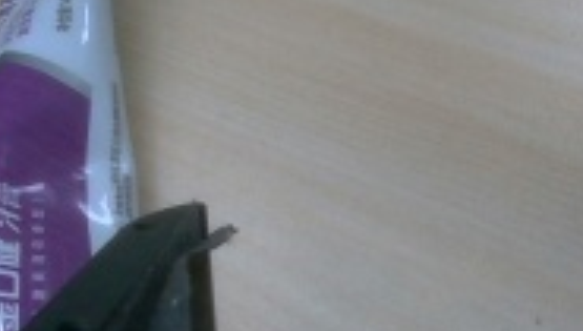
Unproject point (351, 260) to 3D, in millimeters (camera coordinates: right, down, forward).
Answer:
(14, 21, 154)

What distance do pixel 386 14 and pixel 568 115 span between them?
61 mm

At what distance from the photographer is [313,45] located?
0.642 feet

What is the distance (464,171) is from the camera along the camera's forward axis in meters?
0.16

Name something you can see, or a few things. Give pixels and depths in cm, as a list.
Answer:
- toothpaste tube (33, 137): 15.7 cm

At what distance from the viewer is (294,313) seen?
0.15m

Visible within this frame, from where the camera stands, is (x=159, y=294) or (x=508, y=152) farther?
(x=508, y=152)

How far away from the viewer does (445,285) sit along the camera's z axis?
14.6cm

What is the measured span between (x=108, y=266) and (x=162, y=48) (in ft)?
0.44

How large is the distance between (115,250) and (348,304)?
7.3 cm

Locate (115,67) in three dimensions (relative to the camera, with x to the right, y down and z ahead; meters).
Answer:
(-0.043, -0.024, 0.177)

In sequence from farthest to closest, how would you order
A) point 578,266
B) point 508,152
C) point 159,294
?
point 508,152 → point 578,266 → point 159,294

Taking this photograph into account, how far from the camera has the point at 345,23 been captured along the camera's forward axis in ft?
0.65

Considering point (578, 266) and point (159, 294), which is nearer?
point (159, 294)

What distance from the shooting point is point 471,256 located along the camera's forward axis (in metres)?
0.15

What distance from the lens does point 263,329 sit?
14.9cm

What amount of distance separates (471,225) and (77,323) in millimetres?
104

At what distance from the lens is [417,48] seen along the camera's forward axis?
0.616ft
